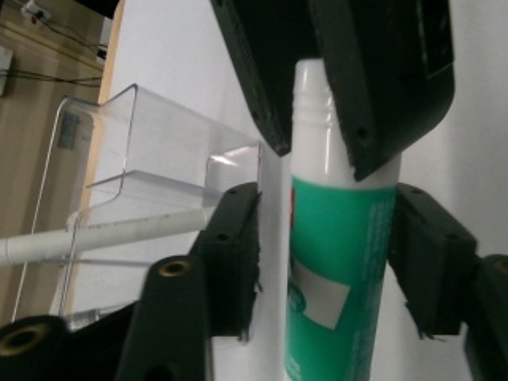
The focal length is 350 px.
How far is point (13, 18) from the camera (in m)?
1.411
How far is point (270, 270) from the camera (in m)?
0.202
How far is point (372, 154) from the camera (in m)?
0.064
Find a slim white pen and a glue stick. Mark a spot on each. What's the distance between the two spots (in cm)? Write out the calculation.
Slim white pen: pixel (15, 250), depth ≈ 15.9 cm
Glue stick: pixel (342, 207), depth ≈ 7.5 cm
Offset in the image plane ≈ 14.1 cm
Depth offset = 15.9 - 7.5 = 8.4 cm
Straight-line distance = √(offset in the image plane² + depth offset²) = √(14.1² + 8.4²) = 16.4 cm
